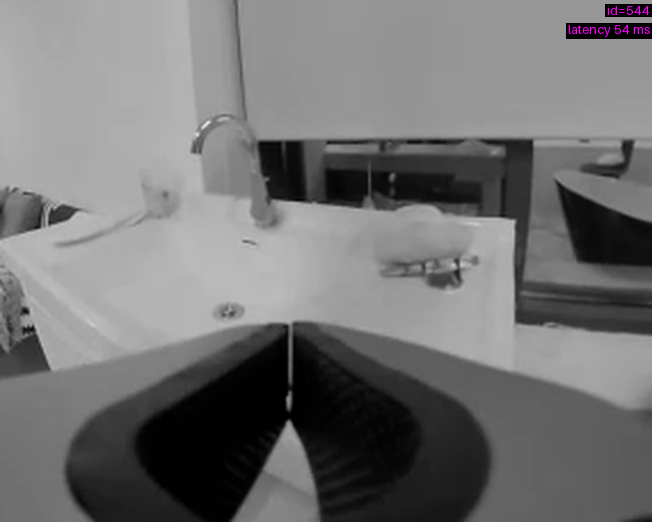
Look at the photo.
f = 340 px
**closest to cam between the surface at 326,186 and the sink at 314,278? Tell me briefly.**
Looks like the sink at 314,278.

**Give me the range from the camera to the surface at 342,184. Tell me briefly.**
Maybe 1.530 metres.

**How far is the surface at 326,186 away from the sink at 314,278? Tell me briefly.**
About 1.003 metres.

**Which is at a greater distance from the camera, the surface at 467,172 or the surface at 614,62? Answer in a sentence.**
It's the surface at 467,172.

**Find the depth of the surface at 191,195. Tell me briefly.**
Estimated at 0.921 metres.

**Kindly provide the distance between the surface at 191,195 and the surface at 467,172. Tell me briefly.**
Best guess: 1.003 metres.

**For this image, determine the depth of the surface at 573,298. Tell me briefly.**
0.934 metres or so.

